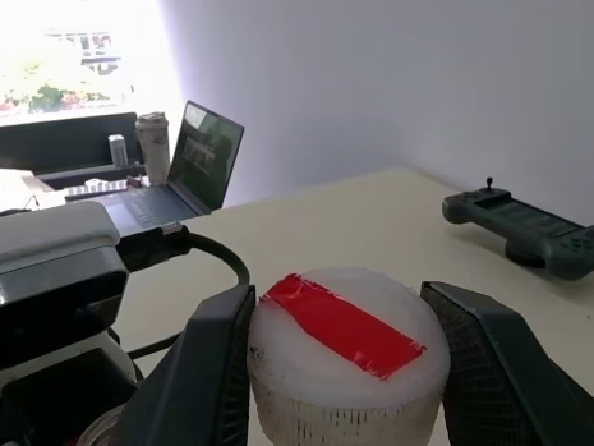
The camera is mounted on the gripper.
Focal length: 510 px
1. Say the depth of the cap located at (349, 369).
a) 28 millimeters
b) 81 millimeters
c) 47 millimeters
b)
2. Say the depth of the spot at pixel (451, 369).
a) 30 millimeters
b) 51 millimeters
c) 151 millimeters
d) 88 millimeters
d)
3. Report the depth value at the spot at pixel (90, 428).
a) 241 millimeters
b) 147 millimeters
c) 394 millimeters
b)
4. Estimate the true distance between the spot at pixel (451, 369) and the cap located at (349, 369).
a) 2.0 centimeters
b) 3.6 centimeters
a)
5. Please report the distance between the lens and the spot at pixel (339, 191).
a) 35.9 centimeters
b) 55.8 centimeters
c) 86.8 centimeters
c)
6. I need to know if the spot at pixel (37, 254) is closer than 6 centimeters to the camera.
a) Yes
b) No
b)
